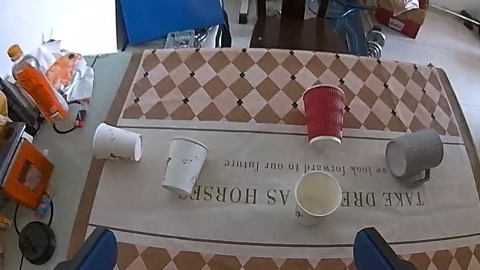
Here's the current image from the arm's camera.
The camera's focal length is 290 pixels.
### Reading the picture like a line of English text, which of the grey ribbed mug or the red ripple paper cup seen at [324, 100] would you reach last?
the grey ribbed mug

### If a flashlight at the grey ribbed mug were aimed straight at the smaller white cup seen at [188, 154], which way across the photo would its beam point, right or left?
left

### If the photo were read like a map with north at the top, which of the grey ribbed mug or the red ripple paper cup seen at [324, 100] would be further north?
the red ripple paper cup

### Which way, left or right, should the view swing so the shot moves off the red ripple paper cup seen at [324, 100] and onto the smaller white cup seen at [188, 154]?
left

